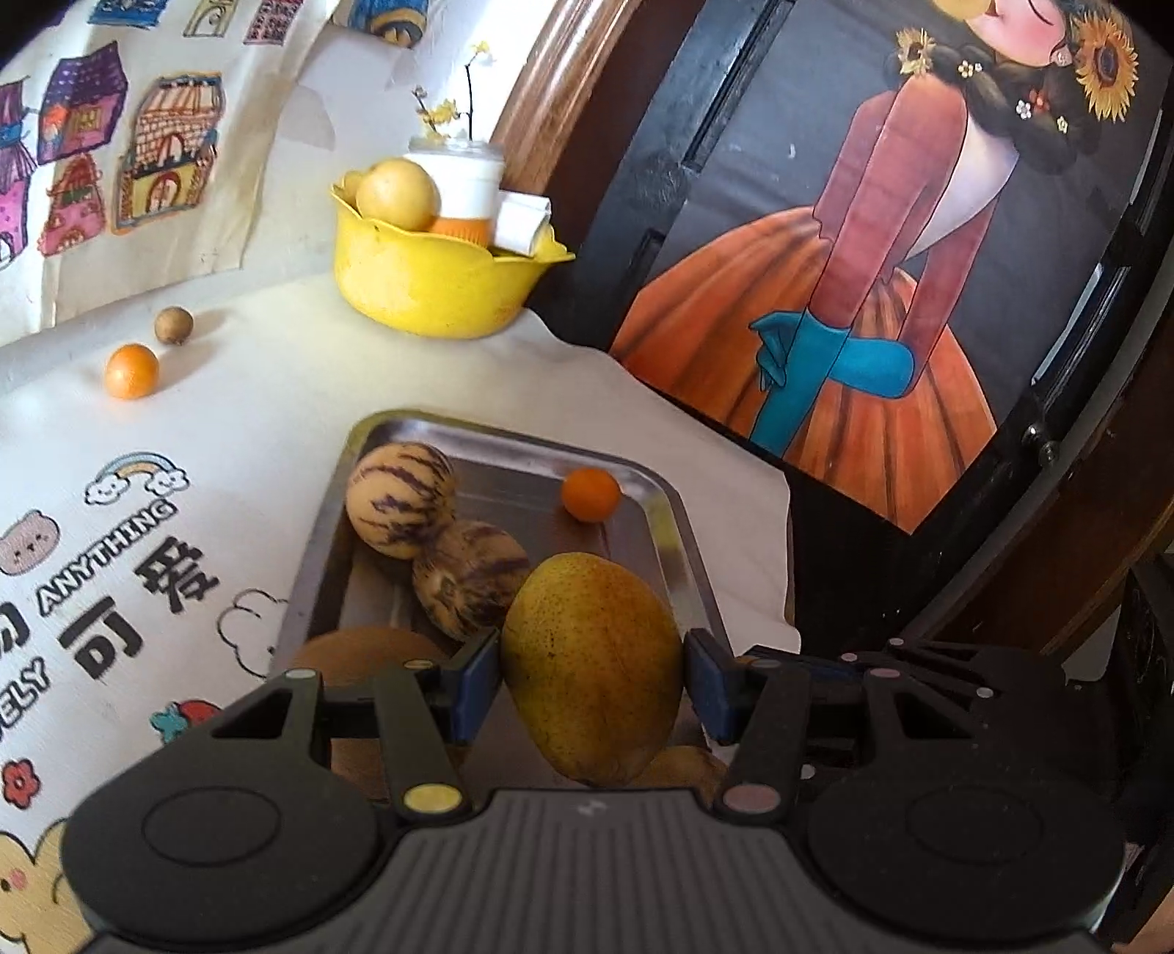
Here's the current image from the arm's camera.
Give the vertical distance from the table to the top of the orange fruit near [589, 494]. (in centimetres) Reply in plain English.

Its top is 3.2 cm up.

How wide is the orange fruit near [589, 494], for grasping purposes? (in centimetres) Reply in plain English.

About 3.1 cm, judging by the image.

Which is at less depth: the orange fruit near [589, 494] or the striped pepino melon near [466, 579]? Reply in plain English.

That would be the striped pepino melon.

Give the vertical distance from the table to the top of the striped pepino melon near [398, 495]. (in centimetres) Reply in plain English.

Its top is 5.3 cm up.

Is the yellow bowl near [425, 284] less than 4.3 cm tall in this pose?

No.

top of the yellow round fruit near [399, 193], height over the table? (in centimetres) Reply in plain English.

Its top is 13.5 cm up.

